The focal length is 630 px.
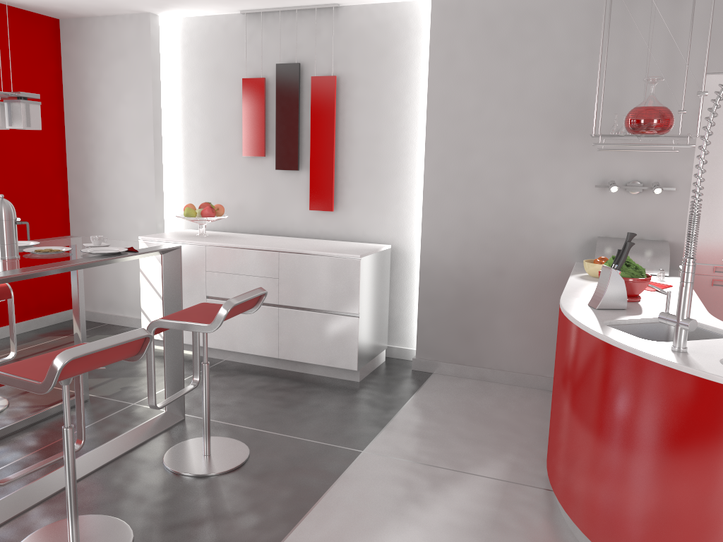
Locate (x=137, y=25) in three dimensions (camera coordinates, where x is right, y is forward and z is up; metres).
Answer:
(-1.79, 5.01, 1.96)

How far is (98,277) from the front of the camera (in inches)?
219

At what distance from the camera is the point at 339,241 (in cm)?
486

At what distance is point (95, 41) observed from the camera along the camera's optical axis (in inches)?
204

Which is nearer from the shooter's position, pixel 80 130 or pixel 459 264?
pixel 459 264

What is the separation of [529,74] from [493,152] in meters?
0.53

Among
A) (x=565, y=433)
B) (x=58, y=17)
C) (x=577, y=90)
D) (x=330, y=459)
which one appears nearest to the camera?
(x=565, y=433)

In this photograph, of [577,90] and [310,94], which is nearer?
[577,90]

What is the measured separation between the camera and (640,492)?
6.89 ft

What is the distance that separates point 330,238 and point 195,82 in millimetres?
1727

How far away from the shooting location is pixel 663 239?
3.82m

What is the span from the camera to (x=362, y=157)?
4689mm

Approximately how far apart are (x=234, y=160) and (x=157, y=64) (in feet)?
3.26

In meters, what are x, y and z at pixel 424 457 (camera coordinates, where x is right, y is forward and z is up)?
(0.32, 3.19, -0.95)

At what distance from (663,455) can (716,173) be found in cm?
231

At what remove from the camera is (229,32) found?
495 cm

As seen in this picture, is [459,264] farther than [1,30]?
No

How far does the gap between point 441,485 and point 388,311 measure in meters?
2.01

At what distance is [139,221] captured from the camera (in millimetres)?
5294

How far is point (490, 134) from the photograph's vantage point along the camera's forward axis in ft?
13.5

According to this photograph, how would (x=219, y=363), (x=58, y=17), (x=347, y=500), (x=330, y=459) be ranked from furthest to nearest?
(x=58, y=17) > (x=219, y=363) > (x=330, y=459) > (x=347, y=500)

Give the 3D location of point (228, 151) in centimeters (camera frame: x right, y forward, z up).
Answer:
(-109, 511, 98)

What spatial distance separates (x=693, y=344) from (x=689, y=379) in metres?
0.30
